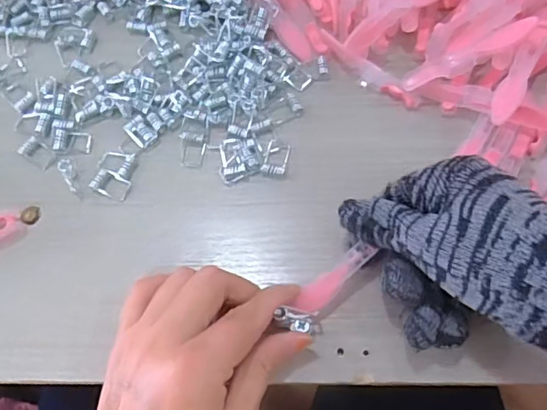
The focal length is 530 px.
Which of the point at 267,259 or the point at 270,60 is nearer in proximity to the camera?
the point at 267,259

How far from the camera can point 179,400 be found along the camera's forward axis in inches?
8.63

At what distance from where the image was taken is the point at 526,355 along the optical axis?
26.5 centimetres

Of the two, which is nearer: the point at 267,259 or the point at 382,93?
the point at 267,259

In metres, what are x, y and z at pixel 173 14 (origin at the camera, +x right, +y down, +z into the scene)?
(-0.068, -0.131, 0.361)

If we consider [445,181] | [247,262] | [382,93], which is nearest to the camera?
[445,181]

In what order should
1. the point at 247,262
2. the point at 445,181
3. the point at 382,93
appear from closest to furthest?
the point at 445,181, the point at 247,262, the point at 382,93

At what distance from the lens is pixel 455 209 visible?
0.777ft

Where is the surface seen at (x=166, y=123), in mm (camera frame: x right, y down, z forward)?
(-67, -51, 331)

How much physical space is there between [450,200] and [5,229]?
24.9 centimetres

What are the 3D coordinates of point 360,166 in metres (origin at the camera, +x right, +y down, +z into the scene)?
(0.053, -0.024, 0.322)

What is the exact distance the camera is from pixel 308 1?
35.3cm

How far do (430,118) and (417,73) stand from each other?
0.029 meters

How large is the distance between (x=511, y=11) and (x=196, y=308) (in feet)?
0.830

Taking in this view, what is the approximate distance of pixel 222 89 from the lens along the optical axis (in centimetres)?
33.5

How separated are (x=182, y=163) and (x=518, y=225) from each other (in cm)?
19.4

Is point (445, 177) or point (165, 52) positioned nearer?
point (445, 177)

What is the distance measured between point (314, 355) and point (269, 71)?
0.177 m

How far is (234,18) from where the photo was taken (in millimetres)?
348

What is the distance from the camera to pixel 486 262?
21.7 centimetres

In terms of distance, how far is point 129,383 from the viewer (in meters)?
0.236

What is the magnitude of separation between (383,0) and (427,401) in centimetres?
31.7

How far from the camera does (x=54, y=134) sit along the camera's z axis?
0.331m
